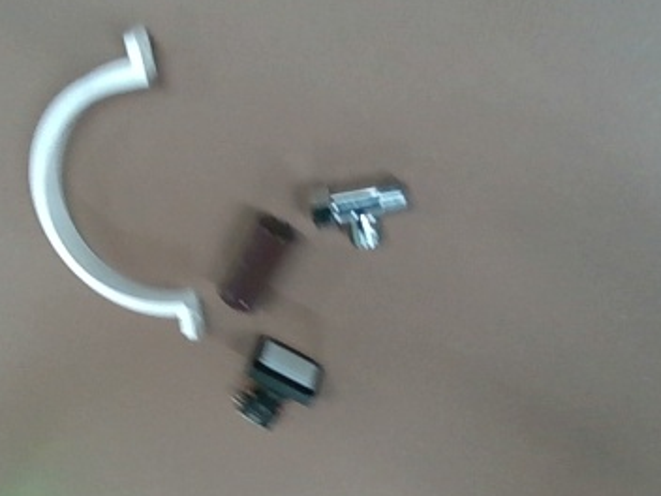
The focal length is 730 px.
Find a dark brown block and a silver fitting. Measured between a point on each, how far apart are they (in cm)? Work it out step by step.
Dark brown block: pixel (252, 256), depth ≈ 46.5 cm
Silver fitting: pixel (361, 209), depth ≈ 45.0 cm
Offset in the image plane ≈ 7.4 cm
Depth offset = 46.5 − 45.0 = 1.5 cm
Straight-line distance = √(offset in the image plane² + depth offset²) = √(7.4² + 1.5²) = 7.6 cm
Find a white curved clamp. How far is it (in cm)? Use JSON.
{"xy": [46, 175], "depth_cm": 46.7}
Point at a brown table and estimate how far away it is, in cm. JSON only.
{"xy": [624, 49], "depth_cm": 41.1}
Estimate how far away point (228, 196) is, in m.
0.476
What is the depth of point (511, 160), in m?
0.445
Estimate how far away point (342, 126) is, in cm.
44.9
